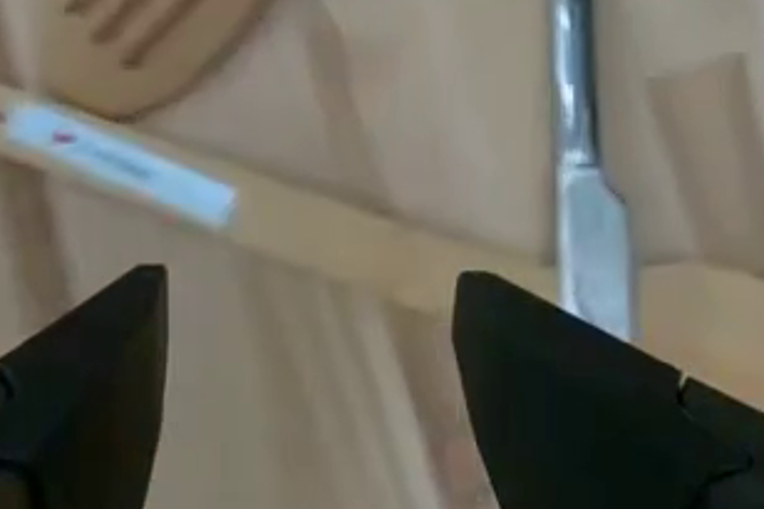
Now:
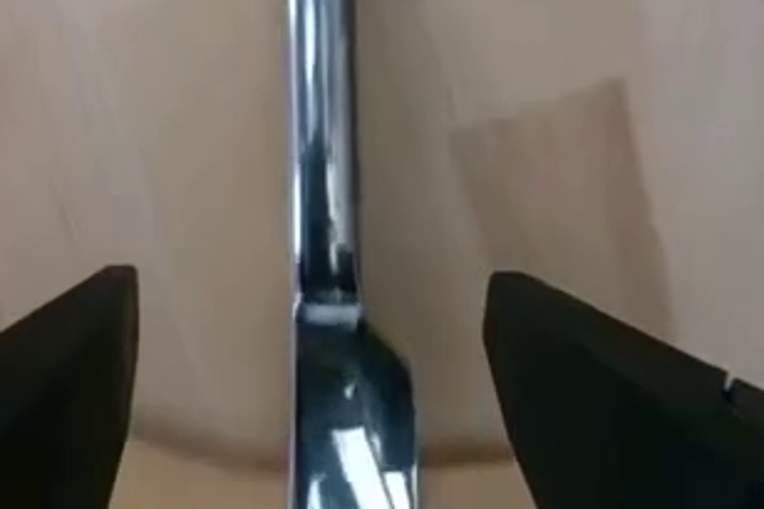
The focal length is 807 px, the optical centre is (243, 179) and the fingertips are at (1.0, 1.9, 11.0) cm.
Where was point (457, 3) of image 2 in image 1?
[646, 12]
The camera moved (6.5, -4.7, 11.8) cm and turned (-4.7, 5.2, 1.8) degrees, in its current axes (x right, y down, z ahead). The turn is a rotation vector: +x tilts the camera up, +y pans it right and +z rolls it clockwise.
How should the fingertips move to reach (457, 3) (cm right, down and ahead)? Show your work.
Same point in image 1: (646, 12)
Lens distortion: too large to triangulate
Depth by eye ≈ 14.0 cm
Right of the camera = (x − centre x) × depth ÷ focal length = (457 − 243) × 14.0 ÷ 807 = 3.7 cm
Down from the camera = (y − centre y) × depth ÷ focal length = (3 − 179) × 14.0 ÷ 807 = -3.1 cm
Offset = (right, down, depth) − fingertips = (3.7, -3.1, 14.0) − (1.0, 1.9, 11.0) = (2.7, -5.0, 3.0) cm
Would closing now pinch that exact spot? no
